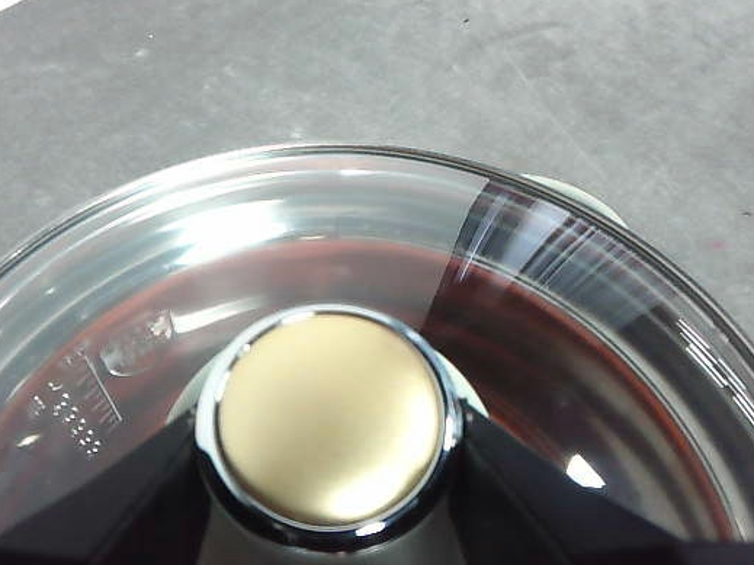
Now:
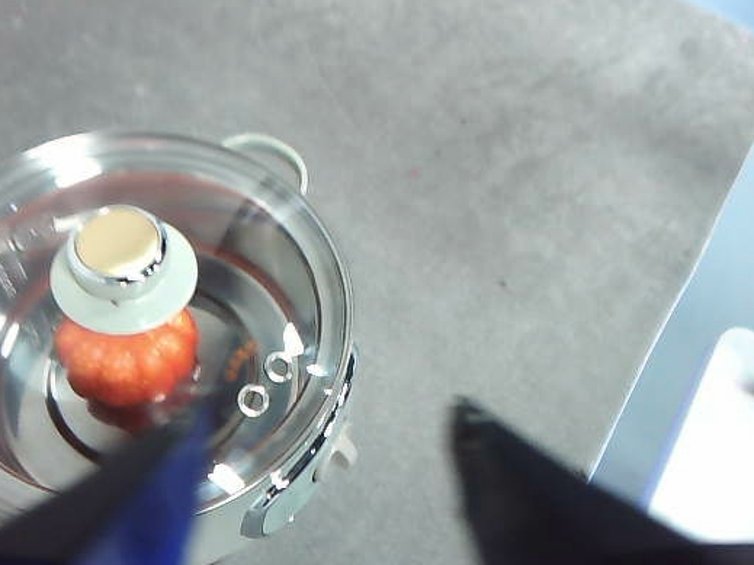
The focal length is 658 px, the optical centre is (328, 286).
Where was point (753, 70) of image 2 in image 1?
out of view
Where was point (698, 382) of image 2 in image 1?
out of view
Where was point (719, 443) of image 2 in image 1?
out of view
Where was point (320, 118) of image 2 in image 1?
[553, 164]
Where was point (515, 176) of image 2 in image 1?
out of view
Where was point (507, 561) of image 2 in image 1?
on the gripper
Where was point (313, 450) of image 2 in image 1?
out of view
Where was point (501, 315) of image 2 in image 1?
out of view
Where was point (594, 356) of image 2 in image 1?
out of view
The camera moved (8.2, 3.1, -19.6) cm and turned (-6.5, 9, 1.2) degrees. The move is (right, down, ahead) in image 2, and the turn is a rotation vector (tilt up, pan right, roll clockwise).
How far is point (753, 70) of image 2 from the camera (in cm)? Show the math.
Same point in image 1: out of view, so can't triangulate
Estimated depth ~ 72.6 cm
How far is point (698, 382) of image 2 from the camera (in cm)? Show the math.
Same point in image 1: out of view, so can't triangulate
Estimated depth ~ 53.1 cm
